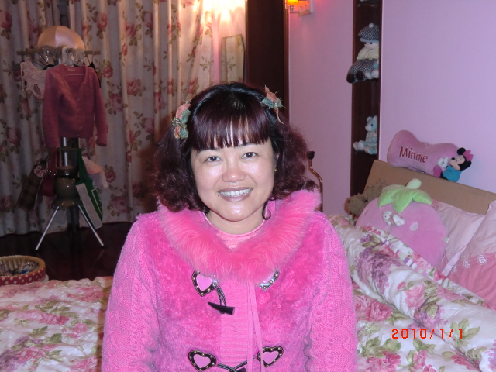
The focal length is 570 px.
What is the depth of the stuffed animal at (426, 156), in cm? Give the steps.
Opposite edges: (394, 136), (457, 154)
Real span ≈ 26.4 cm
Apparent span = √((457 − 394)² + (154 − 136)²) = 66 px
Depth = focal length × real span / apparent span = 570 × 26.4 / 66 = 228.0 cm
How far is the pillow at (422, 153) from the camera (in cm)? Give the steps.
Opposite edges: (393, 136), (457, 154)
Real span ≈ 26.4 cm
Apparent span = √((457 − 393)² + (154 − 136)²) = 66 px
Depth = focal length × real span / apparent span = 570 × 26.4 / 66 = 228.0 cm
